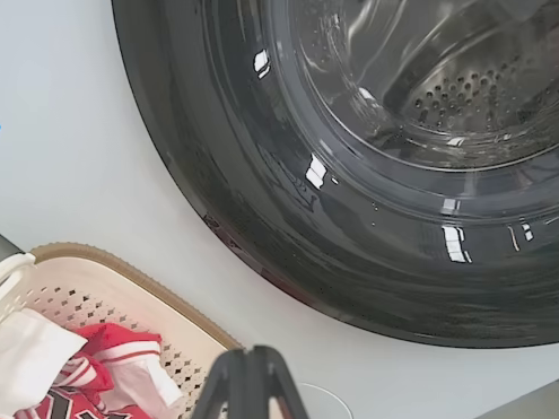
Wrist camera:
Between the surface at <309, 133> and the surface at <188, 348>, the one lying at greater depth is the surface at <188, 348>.
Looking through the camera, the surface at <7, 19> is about 40 cm away.
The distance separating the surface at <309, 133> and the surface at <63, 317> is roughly 26 cm.
